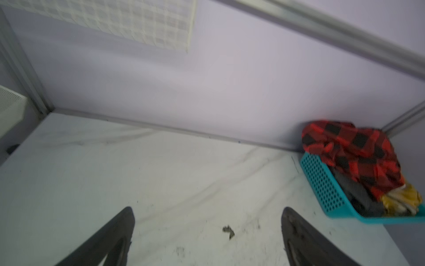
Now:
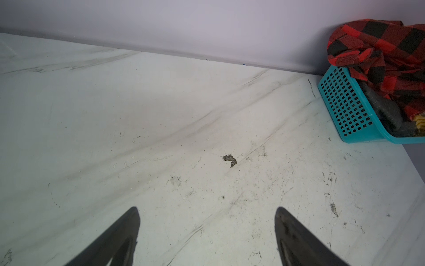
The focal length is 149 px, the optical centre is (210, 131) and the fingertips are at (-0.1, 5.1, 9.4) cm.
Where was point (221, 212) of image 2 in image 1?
out of view
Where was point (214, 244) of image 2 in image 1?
out of view
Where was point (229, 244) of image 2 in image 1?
out of view
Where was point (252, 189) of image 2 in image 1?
[248, 264]
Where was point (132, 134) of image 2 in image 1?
[147, 202]
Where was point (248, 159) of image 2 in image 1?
[244, 231]
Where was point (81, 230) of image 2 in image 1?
out of view
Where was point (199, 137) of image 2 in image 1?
[202, 208]
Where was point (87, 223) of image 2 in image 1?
out of view
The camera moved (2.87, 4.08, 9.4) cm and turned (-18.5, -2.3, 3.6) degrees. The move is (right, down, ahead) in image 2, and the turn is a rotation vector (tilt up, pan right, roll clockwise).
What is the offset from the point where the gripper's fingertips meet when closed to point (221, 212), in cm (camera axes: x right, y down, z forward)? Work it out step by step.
In image 1: out of view, so can't triangulate
Depth by eye ~ 28.2 cm
Right of the camera ~ 2.1 cm
Down from the camera ~ 14.4 cm
Offset = (right, down, depth) - fingertips = (2.1, 14.4, 28.2) - (-0.1, 5.1, 9.4) = (2.2, 9.3, 18.8) cm
Between the fingers? no
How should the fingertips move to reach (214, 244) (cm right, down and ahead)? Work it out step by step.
In image 1: out of view, so can't triangulate
Depth by eye ~ 26.0 cm
Right of the camera ~ 0.7 cm
Down from the camera ~ 18.5 cm
Offset = (right, down, depth) - fingertips = (0.7, 18.5, 26.0) - (-0.1, 5.1, 9.4) = (0.8, 13.4, 16.6) cm
Between the fingers? no
